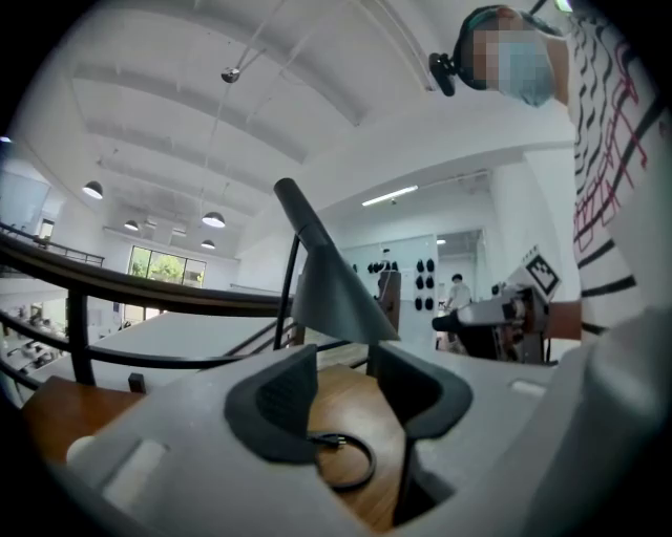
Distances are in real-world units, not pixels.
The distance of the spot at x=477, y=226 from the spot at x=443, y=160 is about 2.2 m.
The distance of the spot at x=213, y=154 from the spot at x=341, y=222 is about 4.0 m.
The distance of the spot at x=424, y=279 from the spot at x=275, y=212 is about 3.9 m.
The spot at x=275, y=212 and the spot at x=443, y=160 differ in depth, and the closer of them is the spot at x=443, y=160.
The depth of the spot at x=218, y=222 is 3.1 m.
